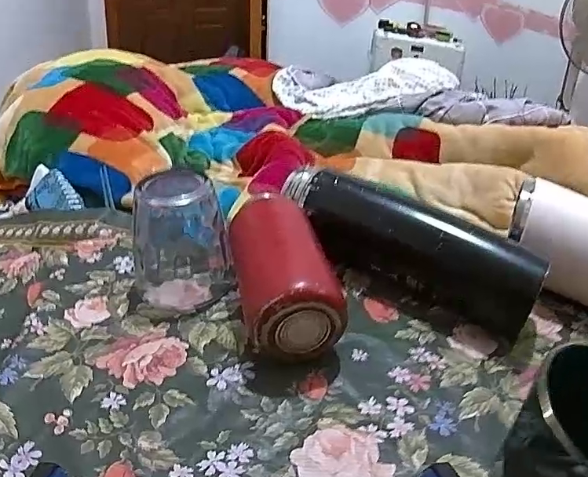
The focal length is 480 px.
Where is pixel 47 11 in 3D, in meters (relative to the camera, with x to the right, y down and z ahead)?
(-1.105, -1.149, 1.909)

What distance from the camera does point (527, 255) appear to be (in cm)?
28.9

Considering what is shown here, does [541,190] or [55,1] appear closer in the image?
[541,190]

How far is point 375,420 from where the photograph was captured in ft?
0.81

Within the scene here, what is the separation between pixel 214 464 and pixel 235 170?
1.873 ft

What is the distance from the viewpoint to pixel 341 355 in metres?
0.28

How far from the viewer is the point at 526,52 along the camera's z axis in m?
1.92

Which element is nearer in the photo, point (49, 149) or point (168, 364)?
point (168, 364)

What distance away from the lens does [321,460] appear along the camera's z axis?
0.731 ft

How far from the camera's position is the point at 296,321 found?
25.5 centimetres

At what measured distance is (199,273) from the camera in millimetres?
314

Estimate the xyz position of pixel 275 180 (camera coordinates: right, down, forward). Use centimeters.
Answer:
(-2.3, -7.5, 61.7)

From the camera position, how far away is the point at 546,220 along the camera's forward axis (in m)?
0.32

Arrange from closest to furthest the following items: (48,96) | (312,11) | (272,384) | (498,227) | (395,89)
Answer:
(272,384) → (498,227) → (48,96) → (395,89) → (312,11)

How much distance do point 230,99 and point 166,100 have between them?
160 millimetres

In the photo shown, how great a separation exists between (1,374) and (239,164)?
1.779 ft

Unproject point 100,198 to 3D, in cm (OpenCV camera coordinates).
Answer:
(-24.3, -5.9, 58.0)

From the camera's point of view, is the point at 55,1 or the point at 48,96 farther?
the point at 55,1

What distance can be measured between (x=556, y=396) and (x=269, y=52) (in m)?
2.05

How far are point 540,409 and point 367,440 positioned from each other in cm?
11.1

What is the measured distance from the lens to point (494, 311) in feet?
0.95

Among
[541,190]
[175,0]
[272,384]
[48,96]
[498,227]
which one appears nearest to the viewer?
[272,384]

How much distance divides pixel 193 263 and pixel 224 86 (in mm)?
753
